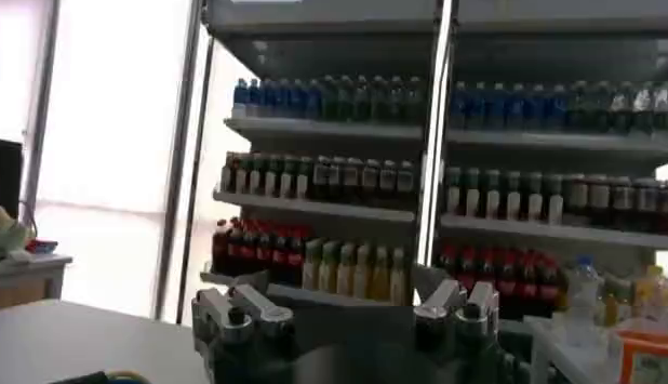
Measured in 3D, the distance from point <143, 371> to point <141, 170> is 2233 millimeters.
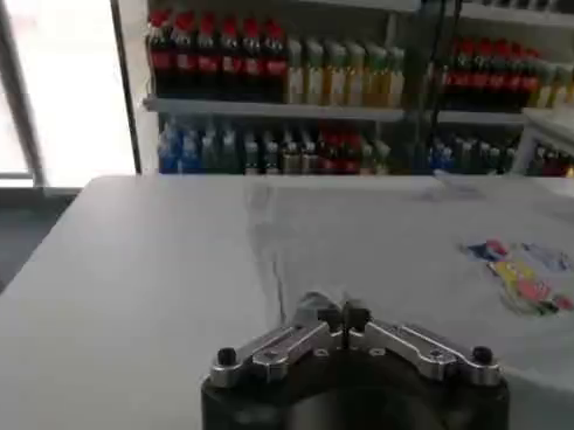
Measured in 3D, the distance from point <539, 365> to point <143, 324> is 353 millimeters.
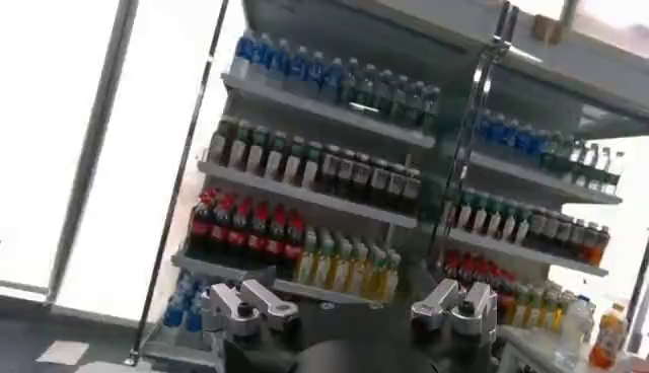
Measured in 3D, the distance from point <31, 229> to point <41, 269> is 214 millimeters.
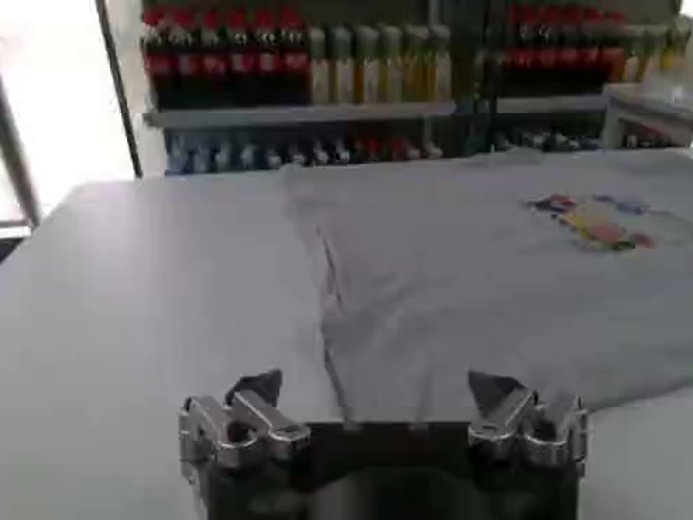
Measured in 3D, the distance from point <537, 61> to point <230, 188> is 1199 millimeters.
